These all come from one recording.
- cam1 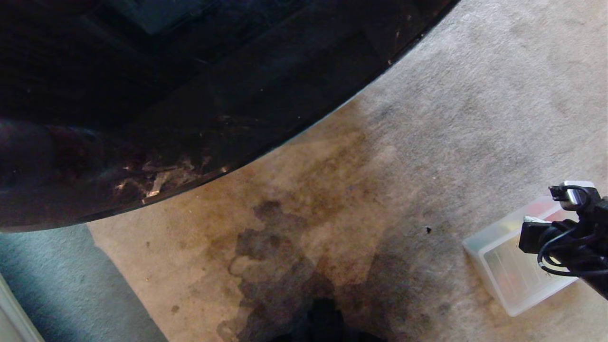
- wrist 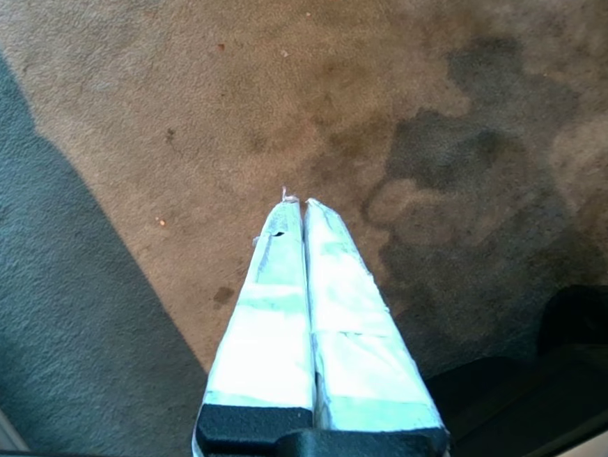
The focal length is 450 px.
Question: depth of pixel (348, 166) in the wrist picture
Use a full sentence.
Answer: The scene depth at pixel (348, 166) in the wrist picture is 49.2cm.

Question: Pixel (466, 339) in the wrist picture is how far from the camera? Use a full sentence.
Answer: Pixel (466, 339) in the wrist picture appears at a camera distance of 54.5cm.

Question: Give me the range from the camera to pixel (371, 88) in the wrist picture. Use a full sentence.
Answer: Relative to the camera, pixel (371, 88) in the wrist picture sits at a depth of 47.7cm.

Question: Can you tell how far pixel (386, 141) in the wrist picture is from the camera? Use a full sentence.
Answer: The scene depth at pixel (386, 141) in the wrist picture is 48.9cm.

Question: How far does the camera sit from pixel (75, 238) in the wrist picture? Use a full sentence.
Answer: Pixel (75, 238) in the wrist picture appears at a camera distance of 48.9cm.

